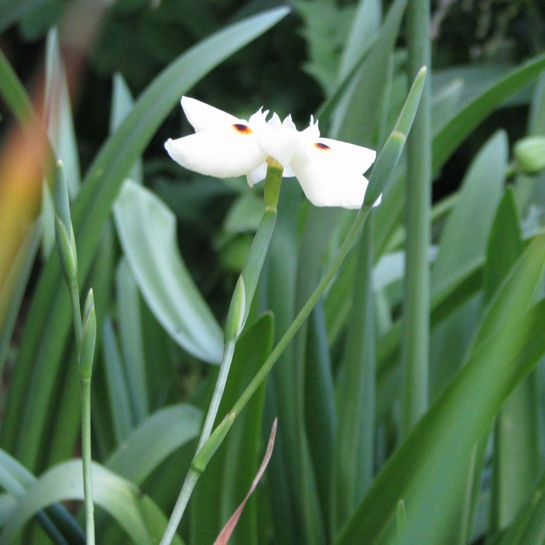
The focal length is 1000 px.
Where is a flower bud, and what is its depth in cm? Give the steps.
Pixel: (88, 338)
Edges: (85, 380), (91, 289)
Size in pixels = √((91 − 85)² + (380 − 289)²) = 91 px
True size ≈ 2.4 cm
Distance = focal length × true size / size in pixels = 1000 × 2.4 / 91 = 26.4 cm
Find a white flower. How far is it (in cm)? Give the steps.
Pixel: (277, 143)
Edges: (169, 139), (379, 198)
Size in pixels = √((379 − 169)² + (198 − 139)²) = 218 px
True size ≈ 5.7 cm
Distance = focal length × true size / size in pixels = 1000 × 5.7 / 218 = 26.1 cm
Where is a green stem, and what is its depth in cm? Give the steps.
Pixel: (303, 313)
Edges: (216, 438), (371, 207)
Size in pixels = √((371 − 216)² + (438 − 207)²) = 278 px
True size ≈ 7.1 cm
Distance = focal length × true size / size in pixels = 1000 × 7.1 / 278 = 25.5 cm
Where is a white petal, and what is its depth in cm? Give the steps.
Pixel: (219, 151)
Edges: (166, 150), (263, 151)
Size in pixels = √((263 − 166)² + (151 − 150)²) = 97 px
True size ≈ 2.5 cm
Distance = focal length × true size / size in pixels = 1000 × 2.5 / 97 = 25.8 cm
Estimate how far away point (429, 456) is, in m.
0.365
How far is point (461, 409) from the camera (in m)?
0.360
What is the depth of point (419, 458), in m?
0.375
